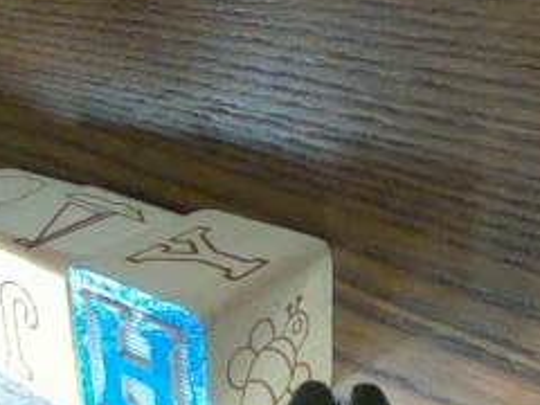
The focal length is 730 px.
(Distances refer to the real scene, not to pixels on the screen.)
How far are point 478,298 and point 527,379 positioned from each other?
0.01m

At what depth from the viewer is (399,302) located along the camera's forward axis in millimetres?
119

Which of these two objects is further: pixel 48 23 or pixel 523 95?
pixel 48 23

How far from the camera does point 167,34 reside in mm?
135

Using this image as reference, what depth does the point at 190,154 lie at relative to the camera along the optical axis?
14.1 cm

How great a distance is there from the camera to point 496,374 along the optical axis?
4.37 inches

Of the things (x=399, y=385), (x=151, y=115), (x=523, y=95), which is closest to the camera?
(x=523, y=95)

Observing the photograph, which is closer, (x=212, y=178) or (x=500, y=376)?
(x=500, y=376)

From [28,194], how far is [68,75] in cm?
2.7

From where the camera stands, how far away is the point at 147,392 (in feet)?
0.38

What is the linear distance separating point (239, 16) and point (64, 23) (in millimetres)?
49

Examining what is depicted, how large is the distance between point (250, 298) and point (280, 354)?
1.3 cm

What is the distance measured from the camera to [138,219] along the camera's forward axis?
0.14 m

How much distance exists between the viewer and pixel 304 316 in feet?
0.40

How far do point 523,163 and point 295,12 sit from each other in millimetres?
43

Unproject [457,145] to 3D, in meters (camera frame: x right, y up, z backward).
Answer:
(0.027, 0.008, -0.104)

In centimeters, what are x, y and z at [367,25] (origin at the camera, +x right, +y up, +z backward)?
(1.5, 2.7, -10.8)

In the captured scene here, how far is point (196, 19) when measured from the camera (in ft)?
0.42

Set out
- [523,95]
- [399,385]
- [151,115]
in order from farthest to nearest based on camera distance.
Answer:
[151,115], [399,385], [523,95]

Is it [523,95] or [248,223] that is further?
[248,223]

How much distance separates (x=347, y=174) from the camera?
4.65 inches

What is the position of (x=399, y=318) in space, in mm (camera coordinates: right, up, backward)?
(21, -19, -120)

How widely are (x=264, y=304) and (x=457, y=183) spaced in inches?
1.35
